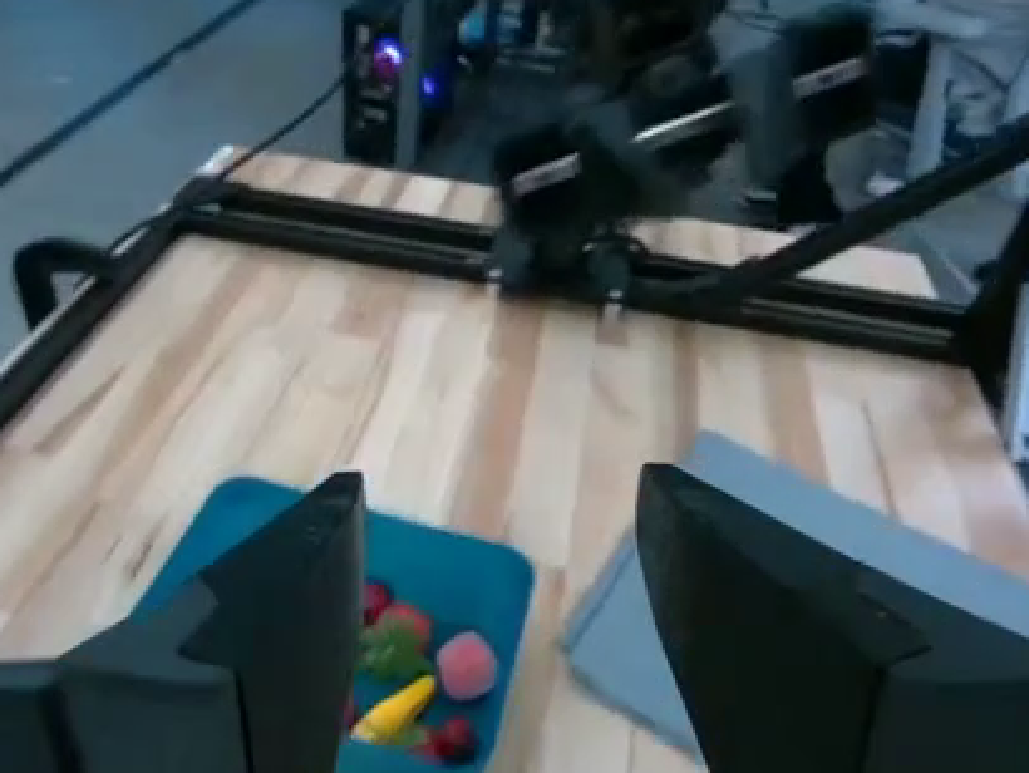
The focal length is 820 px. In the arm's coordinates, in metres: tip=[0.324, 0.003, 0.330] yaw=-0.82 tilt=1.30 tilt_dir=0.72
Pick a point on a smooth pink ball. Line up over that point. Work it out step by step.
Smooth pink ball: pixel (468, 663)
Spot straight below the gripper: below the picture
Offset right in the picture ≈ 0.039 m
Offset up in the picture ≈ 0.175 m
Picture right, in the arm's axes = (cos(yaw), sin(yaw)) = (cos(-0.82), sin(-0.82)) = (0.682, -0.731)
Picture up, in the arm's axes = (-sin(yaw), cos(yaw)) = (0.731, 0.682)
Move = offset right × picture right + offset up × picture up = 0.039 × (0.682, -0.731) + 0.175 × (0.731, 0.682) = (0.155, 0.091) m
Target = tip + move = (0.324, 0.003) + (0.155, 0.091) = (0.479, 0.094) m
Distance to move = √(0.155² + 0.091²) = 0.180 m
Lined up already (within 0.02 m)? 0.180 ≥ 0.02, so no
